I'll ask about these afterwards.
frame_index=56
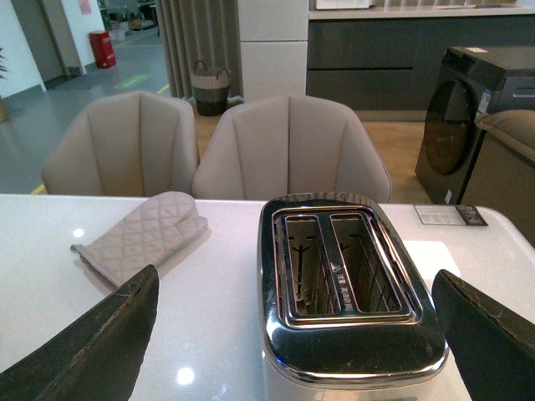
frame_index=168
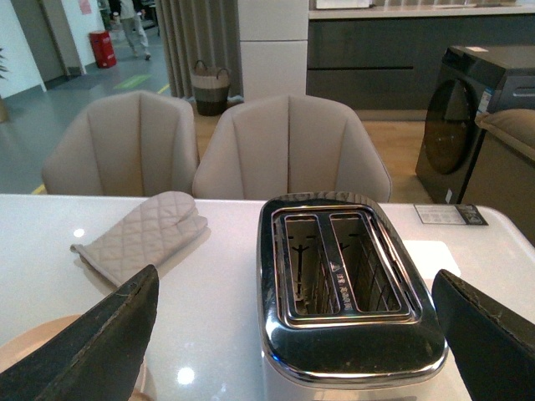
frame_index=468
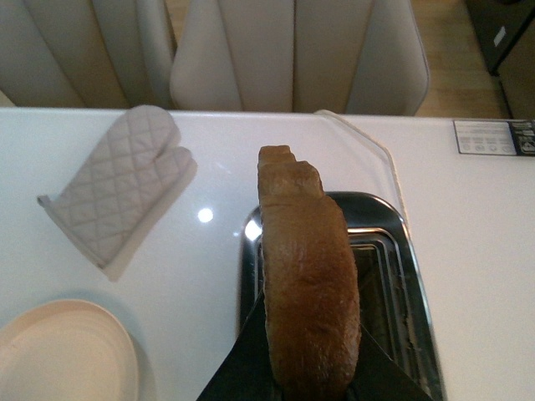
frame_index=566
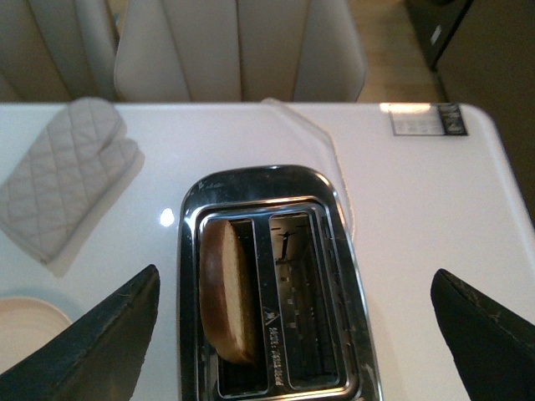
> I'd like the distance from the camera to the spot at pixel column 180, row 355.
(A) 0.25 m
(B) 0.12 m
A
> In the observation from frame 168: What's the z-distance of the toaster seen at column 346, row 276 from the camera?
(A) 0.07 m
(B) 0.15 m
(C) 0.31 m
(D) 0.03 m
C
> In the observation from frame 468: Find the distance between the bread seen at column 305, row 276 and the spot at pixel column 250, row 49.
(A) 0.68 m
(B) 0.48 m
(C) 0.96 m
A
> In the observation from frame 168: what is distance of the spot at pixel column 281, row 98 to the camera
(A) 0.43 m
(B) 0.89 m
B
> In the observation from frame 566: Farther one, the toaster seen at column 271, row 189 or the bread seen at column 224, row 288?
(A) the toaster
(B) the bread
A
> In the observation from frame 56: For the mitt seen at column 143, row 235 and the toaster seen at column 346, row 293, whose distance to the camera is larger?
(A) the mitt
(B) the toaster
A
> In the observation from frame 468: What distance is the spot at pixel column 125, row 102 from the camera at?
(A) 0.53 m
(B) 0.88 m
B
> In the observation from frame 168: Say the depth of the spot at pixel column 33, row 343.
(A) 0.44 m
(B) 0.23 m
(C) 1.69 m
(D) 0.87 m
A
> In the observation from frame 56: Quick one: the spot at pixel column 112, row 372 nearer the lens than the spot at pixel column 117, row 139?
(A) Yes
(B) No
A
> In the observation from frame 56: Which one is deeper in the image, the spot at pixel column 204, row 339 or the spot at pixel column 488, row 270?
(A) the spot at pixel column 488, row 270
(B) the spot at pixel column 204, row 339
A
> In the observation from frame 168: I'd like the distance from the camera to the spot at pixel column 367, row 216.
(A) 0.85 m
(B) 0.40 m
B
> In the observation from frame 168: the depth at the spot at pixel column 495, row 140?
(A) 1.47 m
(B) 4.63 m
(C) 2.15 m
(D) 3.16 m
A
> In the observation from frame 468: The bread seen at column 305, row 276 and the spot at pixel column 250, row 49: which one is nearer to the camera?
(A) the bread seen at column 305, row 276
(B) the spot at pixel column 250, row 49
A
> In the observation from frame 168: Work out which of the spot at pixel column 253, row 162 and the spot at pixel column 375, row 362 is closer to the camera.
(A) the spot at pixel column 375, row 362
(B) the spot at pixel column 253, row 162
A
